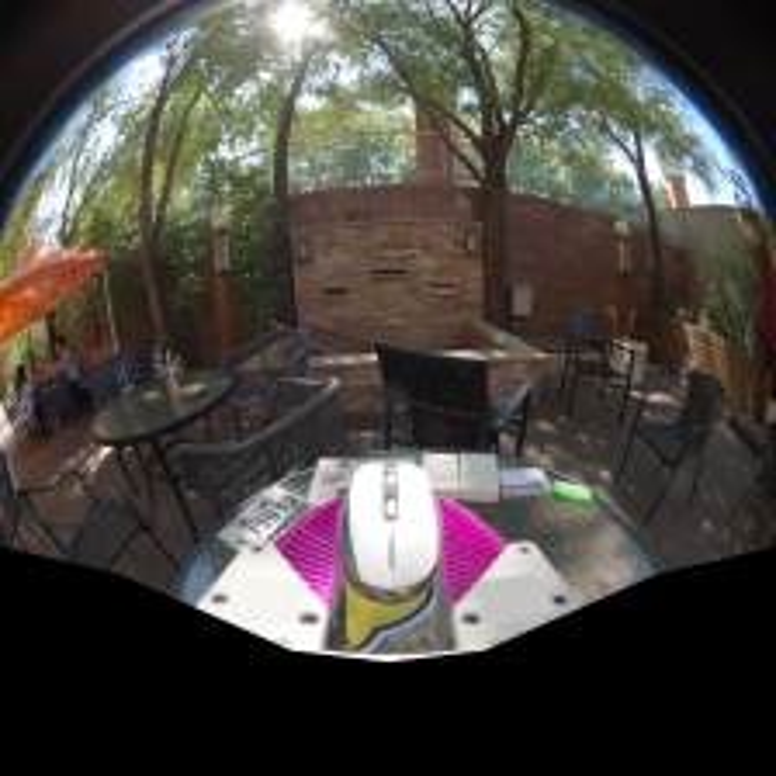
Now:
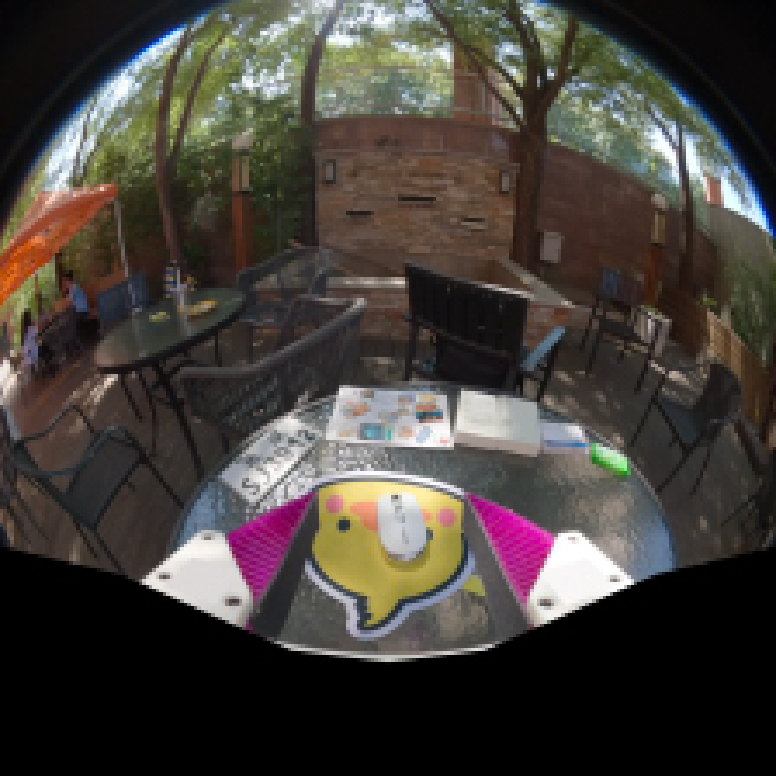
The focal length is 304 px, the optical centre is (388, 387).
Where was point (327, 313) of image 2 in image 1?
[307, 393]
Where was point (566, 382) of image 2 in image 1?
[547, 431]
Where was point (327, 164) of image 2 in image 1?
[302, 243]
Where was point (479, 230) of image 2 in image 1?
[451, 295]
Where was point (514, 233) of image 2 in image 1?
[484, 294]
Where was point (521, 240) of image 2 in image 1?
[492, 299]
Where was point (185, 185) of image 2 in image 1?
[169, 262]
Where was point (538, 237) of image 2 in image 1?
[508, 293]
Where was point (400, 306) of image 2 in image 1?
[377, 381]
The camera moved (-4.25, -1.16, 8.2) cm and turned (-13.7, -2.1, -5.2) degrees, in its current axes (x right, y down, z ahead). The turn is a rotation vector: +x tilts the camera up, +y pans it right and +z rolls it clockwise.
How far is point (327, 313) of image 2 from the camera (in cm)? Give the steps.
Match in image 1: (307, 393)
Lens distortion: small
Without the rotation = (307, 393) rotated by (13.7, 2.1, 5.2) degrees = (320, 312)
Shift in x = 320 − 327 = -7 px, too small to triangulate
Estimated depth ≈ 110.9 cm
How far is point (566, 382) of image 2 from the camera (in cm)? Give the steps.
Match in image 1: (547, 431)
Lens distortion: too large to triangulate
Estimated depth ≈ 199.9 cm
